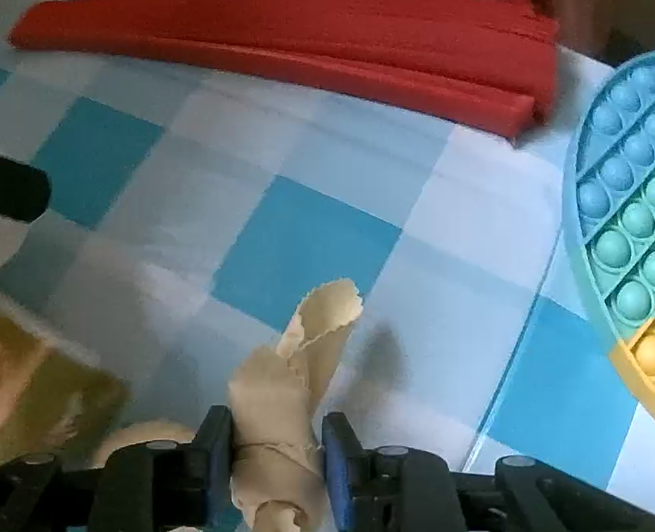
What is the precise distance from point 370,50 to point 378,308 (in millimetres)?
105

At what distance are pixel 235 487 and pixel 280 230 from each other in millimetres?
101

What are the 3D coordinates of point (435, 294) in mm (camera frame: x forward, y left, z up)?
(198, -38, -10)

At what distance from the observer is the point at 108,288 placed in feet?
0.673

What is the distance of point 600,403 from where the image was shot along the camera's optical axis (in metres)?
0.180

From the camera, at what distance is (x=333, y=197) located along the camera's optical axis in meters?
0.215

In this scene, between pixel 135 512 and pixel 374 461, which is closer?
pixel 135 512

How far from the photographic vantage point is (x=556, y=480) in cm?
9.0

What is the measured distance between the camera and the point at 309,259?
0.206m

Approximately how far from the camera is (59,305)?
204mm

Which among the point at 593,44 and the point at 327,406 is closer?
the point at 327,406

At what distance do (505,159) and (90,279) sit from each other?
0.169m

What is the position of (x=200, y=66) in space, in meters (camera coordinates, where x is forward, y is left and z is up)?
(0.243, 0.056, 0.091)

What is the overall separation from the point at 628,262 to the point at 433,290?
7.5cm

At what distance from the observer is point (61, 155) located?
23.1 cm

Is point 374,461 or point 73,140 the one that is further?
point 73,140

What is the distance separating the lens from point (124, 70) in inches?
9.73

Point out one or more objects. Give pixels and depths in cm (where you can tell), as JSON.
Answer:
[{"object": "beige ring", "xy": [144, 437]}, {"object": "knotted beige cloth", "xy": [282, 425], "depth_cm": 14.5}]
